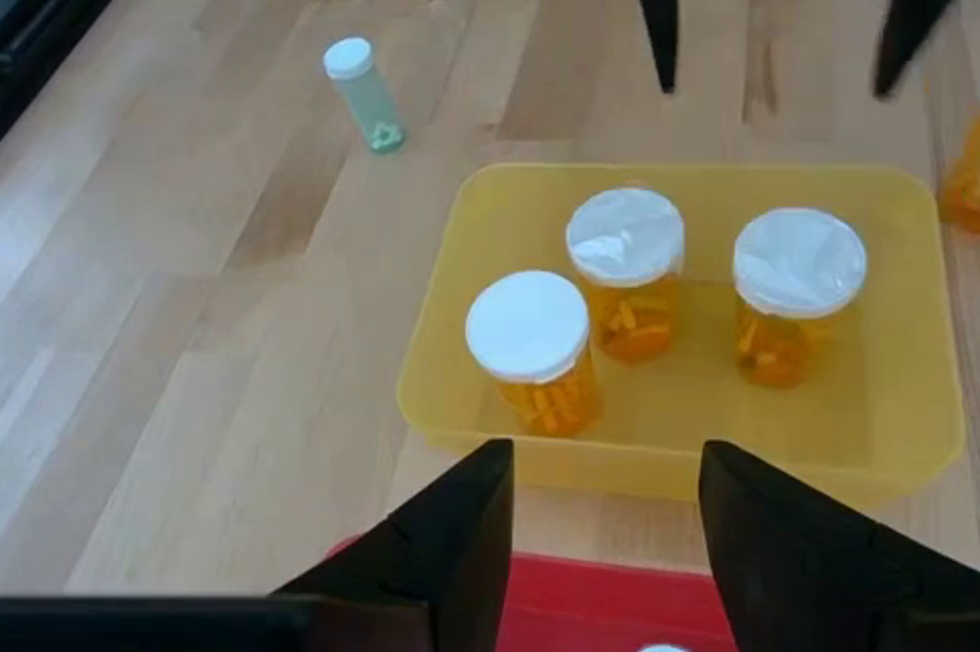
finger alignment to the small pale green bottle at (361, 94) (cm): left: 11.5, up: 7.5
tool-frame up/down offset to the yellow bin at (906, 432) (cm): down: 5.1
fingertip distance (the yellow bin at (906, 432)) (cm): 18.3
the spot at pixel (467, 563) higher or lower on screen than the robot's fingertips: lower
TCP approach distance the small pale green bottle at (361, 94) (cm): 29.9
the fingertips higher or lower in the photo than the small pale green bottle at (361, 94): lower
